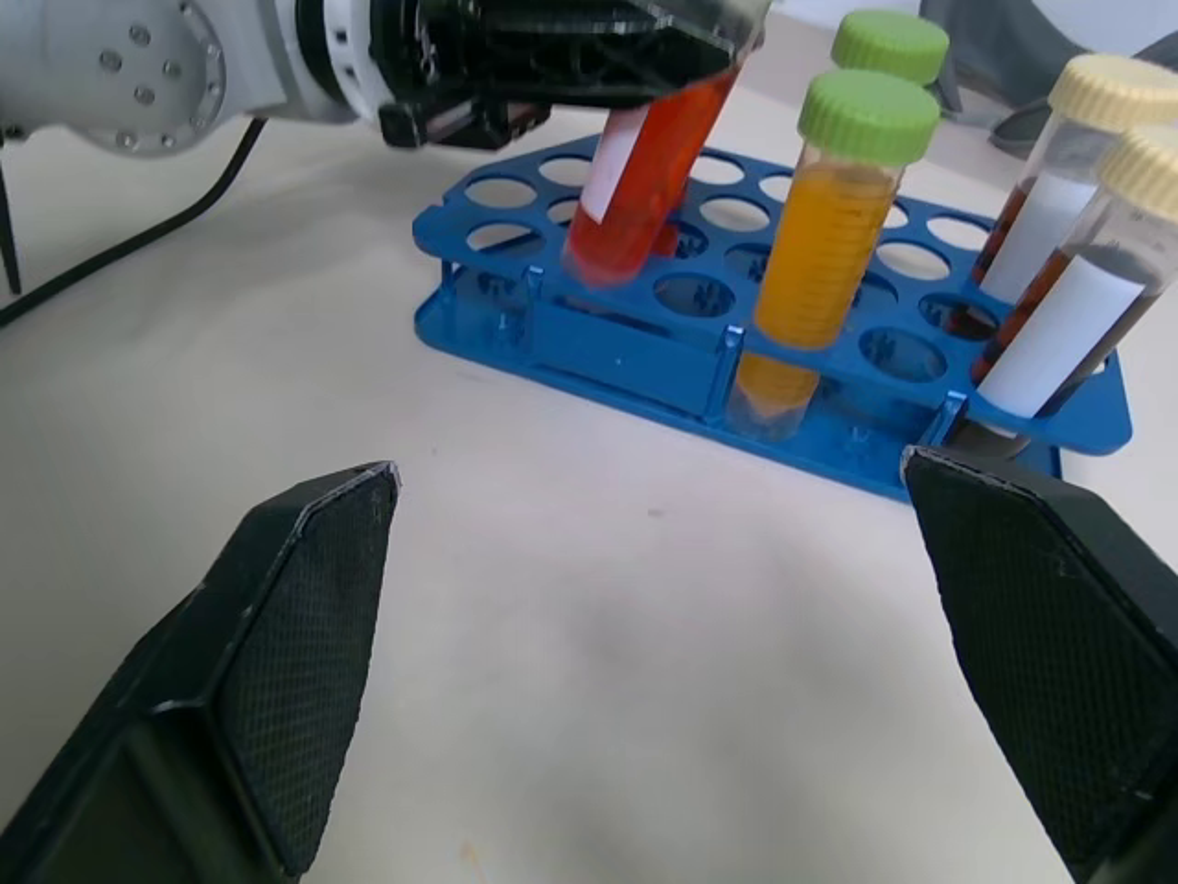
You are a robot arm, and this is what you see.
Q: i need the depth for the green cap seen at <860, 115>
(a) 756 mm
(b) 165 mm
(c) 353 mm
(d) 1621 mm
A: (b)
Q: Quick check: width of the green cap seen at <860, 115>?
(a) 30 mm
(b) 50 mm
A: (a)
